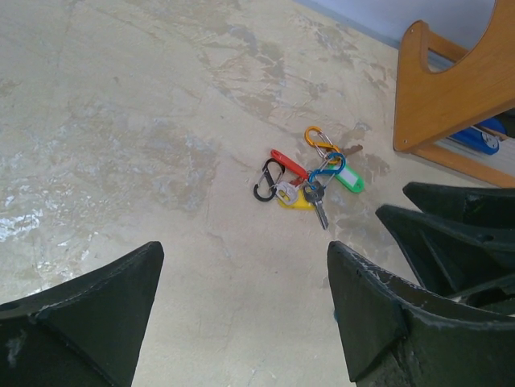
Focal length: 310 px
the blue clip left/right from fingers (centimeters; count left as positive) = -9.0
distance, fingertips to the green-tagged key (centimeters) = 23.9
TCP to the blue clip along tool axis (centimeters) = 18.8
